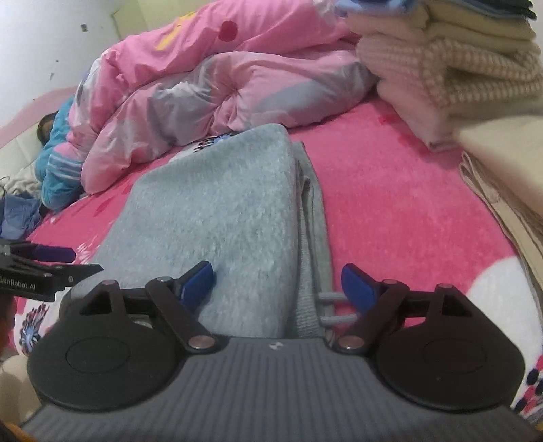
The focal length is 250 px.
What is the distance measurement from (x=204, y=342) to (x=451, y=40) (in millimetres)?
303

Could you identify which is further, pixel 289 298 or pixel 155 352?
pixel 289 298

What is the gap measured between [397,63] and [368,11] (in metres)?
0.075

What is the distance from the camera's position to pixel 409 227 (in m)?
0.191

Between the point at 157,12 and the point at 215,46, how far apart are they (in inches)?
80.22

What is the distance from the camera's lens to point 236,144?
0.223m

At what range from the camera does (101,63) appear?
46.5cm

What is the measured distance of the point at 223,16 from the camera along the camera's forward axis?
42.8 cm

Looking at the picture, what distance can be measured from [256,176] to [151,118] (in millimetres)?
470

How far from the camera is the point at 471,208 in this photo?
17.7cm

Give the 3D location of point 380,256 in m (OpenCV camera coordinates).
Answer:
(0.079, 0.034, 0.180)

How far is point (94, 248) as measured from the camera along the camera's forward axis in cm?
33.5

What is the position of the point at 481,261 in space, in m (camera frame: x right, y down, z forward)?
(0.150, 0.037, 0.138)

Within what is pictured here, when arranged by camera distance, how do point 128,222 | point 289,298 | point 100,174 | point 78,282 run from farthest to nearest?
point 100,174
point 128,222
point 78,282
point 289,298

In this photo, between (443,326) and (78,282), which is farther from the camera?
(78,282)

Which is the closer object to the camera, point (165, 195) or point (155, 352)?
point (155, 352)

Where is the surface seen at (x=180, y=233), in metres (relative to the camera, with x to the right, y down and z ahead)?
(-0.074, 0.017, 0.186)

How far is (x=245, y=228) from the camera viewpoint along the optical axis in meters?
0.154

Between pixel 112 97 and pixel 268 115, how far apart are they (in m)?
0.436

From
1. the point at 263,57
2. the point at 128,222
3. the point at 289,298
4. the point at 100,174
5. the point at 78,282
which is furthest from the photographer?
the point at 100,174

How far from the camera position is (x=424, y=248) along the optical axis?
170 millimetres

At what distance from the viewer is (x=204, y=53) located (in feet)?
1.559

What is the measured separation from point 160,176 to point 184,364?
25.1 centimetres
